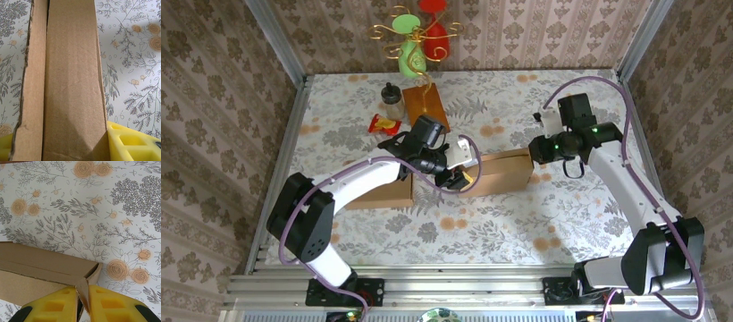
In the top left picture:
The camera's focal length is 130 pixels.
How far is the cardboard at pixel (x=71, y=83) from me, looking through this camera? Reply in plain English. Looks like 8cm.
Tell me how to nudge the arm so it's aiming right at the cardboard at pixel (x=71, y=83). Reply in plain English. 0cm left and 4cm up, then it's aligned.
